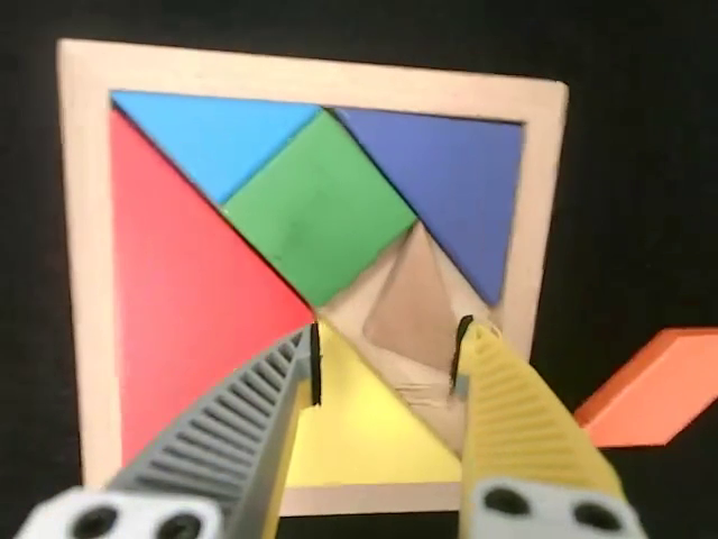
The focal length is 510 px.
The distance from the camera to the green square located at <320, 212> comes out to 131 mm.
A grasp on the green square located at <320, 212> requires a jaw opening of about 36 mm.
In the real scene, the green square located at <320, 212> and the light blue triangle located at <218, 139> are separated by 31 mm, point to point.
